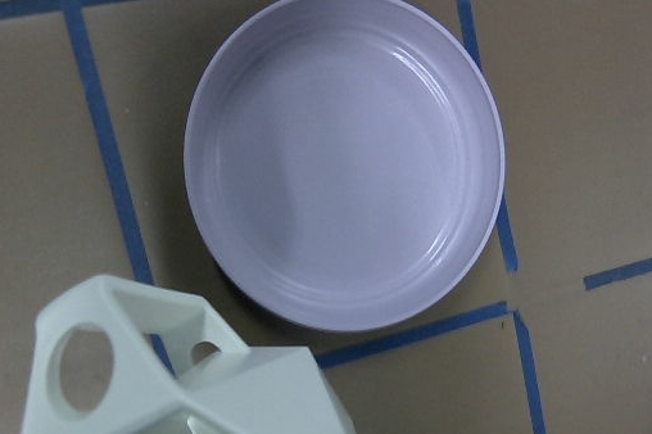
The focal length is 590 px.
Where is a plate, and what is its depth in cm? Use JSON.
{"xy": [345, 140], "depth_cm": 37.1}
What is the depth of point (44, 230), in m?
0.334
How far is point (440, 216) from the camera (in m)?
0.390
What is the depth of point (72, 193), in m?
0.336
